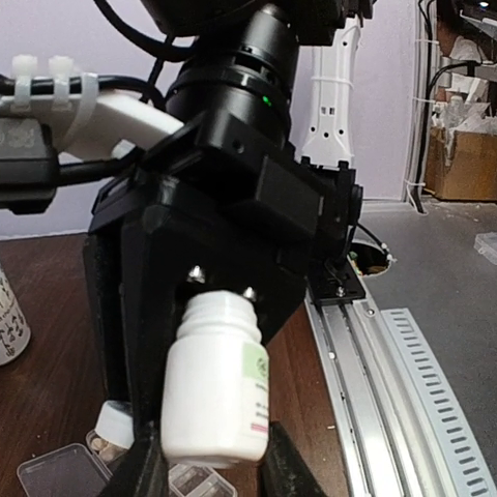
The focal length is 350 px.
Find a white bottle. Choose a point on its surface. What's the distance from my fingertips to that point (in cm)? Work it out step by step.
Where the fingertips would meet: at (213, 439), depth: about 9.3 cm
White bottle: at (214, 416), depth: about 7.3 cm
Forward = object depth - fingertip depth = 7.3 - 9.3 = -2.0 cm
Right of the fingertips: about 0.0 cm
Down from the fingertips: about -1.8 cm
Distance = sqrt(forward^2 + right^2 + down^2) = sqrt((-2.0)^2 + 0.0^2 + (-1.8)^2) = 2.7 cm
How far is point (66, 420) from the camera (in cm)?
29.6
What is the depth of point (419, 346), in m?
0.33
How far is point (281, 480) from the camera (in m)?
0.07
